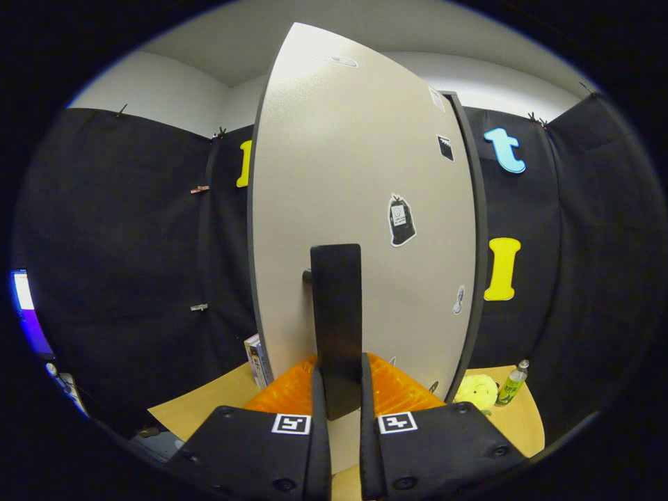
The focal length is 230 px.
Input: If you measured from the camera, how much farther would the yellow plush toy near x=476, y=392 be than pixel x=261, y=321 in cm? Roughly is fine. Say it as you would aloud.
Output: Twenty-eight centimetres
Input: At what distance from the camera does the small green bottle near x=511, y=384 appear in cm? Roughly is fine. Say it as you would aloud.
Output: Thirty-seven centimetres
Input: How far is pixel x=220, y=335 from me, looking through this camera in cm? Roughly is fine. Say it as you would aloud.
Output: One hundred two centimetres
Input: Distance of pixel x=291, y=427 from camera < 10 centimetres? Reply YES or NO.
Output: YES
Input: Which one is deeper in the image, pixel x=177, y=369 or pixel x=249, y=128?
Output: Pixel x=249, y=128
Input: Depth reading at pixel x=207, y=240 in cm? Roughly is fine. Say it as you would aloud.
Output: One hundred four centimetres
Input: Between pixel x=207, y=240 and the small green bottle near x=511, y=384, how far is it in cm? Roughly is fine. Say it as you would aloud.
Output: One hundred thirty-nine centimetres
